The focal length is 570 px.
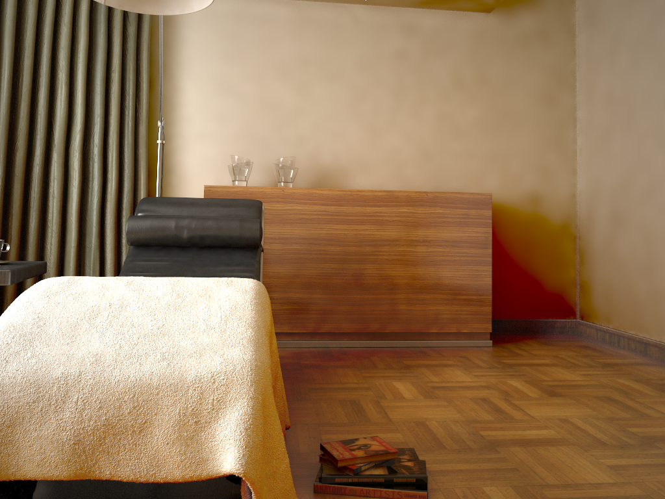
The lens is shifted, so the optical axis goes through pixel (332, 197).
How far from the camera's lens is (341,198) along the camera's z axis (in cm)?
328

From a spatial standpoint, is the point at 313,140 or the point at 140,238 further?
the point at 313,140

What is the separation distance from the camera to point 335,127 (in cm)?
375

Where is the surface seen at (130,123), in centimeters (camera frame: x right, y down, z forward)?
(-116, -43, 330)

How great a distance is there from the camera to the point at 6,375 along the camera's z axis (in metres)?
1.09

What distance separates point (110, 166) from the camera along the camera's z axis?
3208 mm

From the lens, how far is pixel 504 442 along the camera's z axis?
1.79m

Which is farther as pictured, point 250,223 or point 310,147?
point 310,147

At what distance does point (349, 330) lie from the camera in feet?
10.6

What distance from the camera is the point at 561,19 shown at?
3987mm

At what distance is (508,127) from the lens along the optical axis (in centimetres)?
389

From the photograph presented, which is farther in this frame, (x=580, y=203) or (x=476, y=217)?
(x=580, y=203)

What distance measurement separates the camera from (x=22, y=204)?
2886 mm

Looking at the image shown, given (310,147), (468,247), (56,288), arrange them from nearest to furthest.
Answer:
(56,288) → (468,247) → (310,147)

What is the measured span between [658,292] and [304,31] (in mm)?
2605

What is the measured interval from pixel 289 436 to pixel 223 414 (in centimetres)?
79

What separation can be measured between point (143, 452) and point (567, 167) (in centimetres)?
354

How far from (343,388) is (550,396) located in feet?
2.76

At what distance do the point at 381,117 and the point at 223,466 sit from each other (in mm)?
2972

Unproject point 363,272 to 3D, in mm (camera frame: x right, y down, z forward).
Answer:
(176, 426, 3273)

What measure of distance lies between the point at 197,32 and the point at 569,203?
2.73 m

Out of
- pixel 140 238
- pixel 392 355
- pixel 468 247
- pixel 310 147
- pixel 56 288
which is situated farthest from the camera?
pixel 310 147

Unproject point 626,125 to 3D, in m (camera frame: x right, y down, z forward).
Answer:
(1.75, -0.43, 3.41)
